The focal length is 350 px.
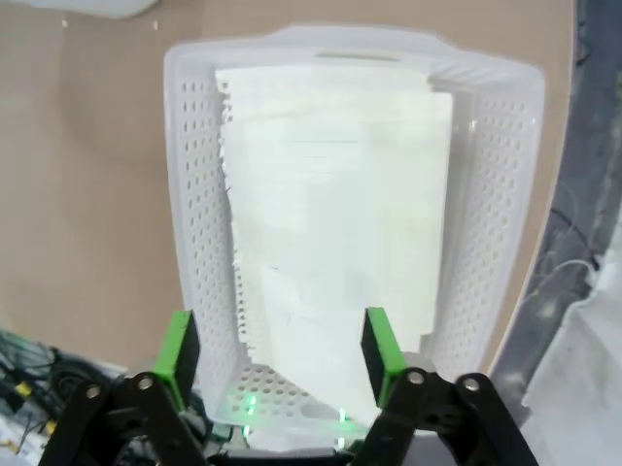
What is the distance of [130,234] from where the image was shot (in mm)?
292

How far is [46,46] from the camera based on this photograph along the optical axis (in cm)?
22.5

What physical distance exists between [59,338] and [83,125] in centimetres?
27.5

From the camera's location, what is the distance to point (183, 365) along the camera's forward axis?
0.349 feet

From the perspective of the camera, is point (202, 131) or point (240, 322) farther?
point (240, 322)

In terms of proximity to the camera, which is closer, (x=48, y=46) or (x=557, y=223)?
(x=48, y=46)

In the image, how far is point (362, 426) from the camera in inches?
10.45

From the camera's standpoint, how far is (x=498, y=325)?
0.987 feet

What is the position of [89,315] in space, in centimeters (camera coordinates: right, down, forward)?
(-24.8, 8.2, 33.6)

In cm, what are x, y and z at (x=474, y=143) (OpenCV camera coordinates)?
(11.6, -7.1, 22.7)

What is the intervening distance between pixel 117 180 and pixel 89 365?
1.617 feet

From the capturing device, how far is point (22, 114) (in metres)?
0.251

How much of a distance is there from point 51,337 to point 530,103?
1.782 ft

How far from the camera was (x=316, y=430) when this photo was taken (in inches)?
10.36

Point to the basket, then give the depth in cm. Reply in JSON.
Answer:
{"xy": [195, 175], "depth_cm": 21.7}

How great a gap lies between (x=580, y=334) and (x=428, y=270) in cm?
121.2

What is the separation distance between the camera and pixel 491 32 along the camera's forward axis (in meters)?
0.205

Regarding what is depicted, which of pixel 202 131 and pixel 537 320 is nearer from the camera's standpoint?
pixel 202 131
